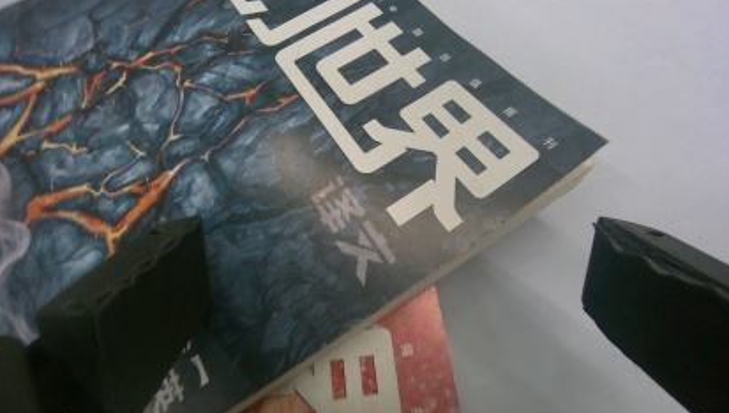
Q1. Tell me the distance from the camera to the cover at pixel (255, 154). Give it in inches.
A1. 4.4 inches

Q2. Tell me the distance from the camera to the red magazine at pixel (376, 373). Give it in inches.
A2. 3.7 inches

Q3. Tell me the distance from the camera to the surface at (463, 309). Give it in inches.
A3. 4.7 inches

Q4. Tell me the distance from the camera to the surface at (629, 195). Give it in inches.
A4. 5.2 inches

